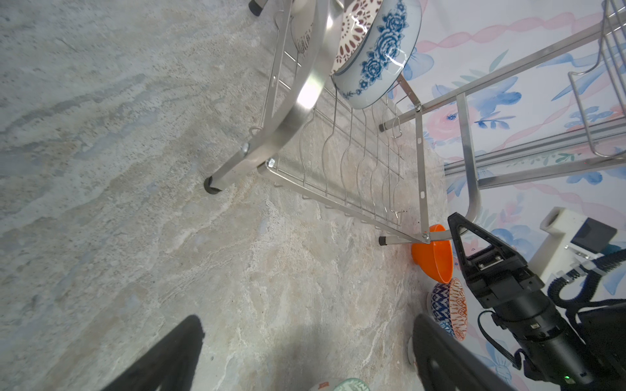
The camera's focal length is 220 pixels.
> To be at the plain orange bowl at (433, 254), must the blue floral bowl at (364, 79) go farther from the camera or closer to it?
[A] closer
[B] farther
[B]
> Hey, can you tell me whether the gripper is to the left of the blue floral bowl at (364, 79)?
[A] No
[B] Yes
[B]
> Hey, are your fingertips off to the left of the plain orange bowl at (433, 254)?
[A] No
[B] Yes
[B]
> In the picture, does the path from the plain orange bowl at (433, 254) to the blue floral bowl at (364, 79) go down or up?
[A] up
[B] down
[A]
